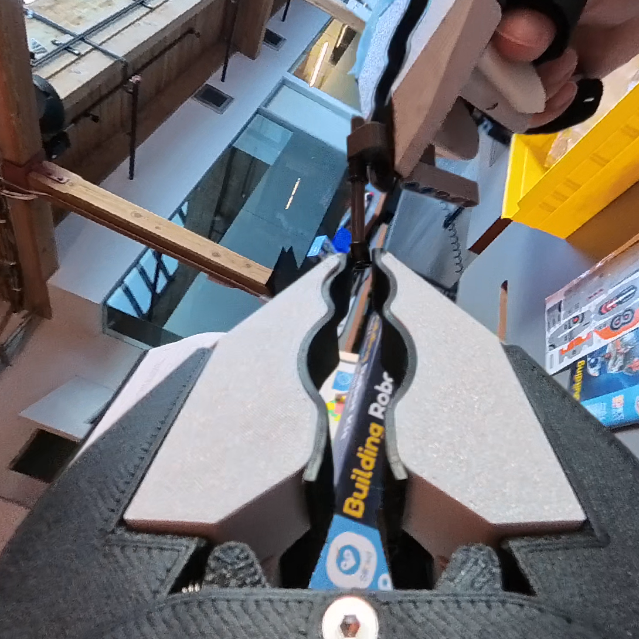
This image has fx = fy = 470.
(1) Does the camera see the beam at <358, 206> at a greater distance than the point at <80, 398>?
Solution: No.
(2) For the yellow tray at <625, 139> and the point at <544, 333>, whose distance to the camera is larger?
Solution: The point at <544, 333> is the more distant one.
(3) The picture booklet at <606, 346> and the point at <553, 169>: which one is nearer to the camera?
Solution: the picture booklet at <606, 346>
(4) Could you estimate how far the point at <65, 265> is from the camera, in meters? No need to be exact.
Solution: 4.58 m or so.
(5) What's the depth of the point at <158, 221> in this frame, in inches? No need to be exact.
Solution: 138 in or so.
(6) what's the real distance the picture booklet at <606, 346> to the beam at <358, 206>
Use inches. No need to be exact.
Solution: I'd say 18 in.
